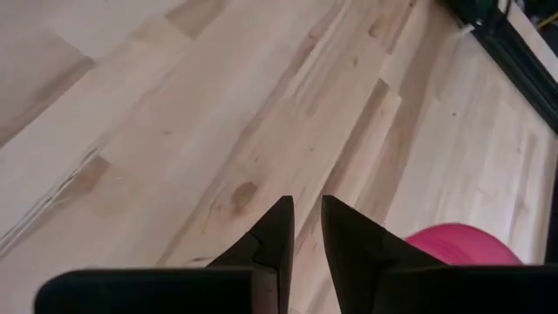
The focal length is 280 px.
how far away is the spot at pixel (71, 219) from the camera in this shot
About 19.5 centimetres.
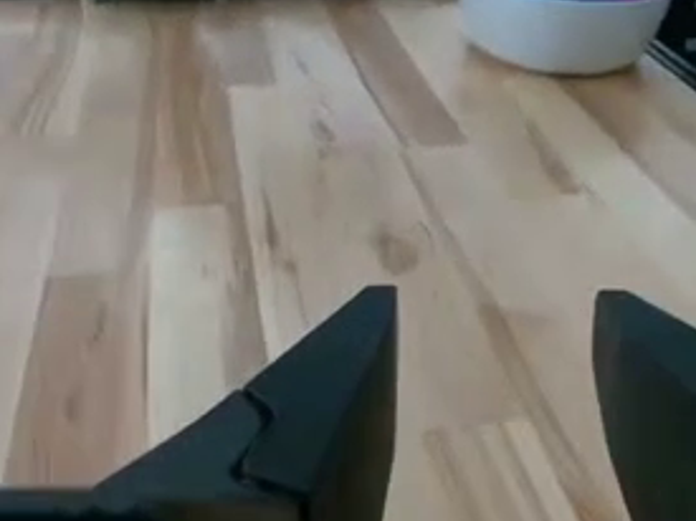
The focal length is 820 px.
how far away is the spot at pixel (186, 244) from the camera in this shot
About 37.7 centimetres.
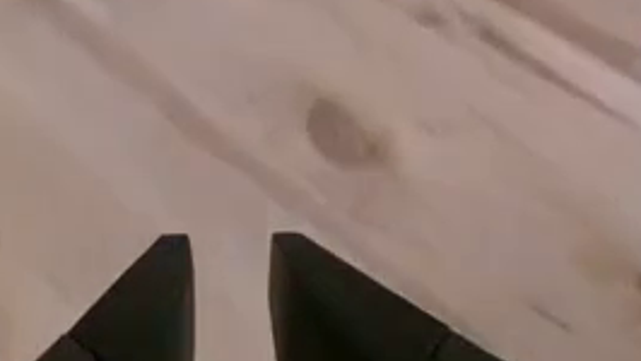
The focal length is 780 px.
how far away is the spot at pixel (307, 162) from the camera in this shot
About 28.0 centimetres.
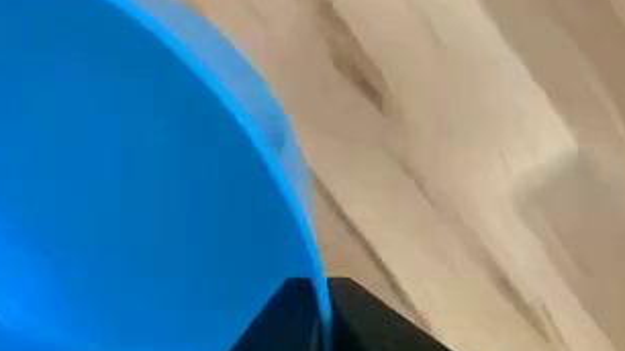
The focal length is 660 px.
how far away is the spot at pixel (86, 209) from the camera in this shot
About 14.5 centimetres.
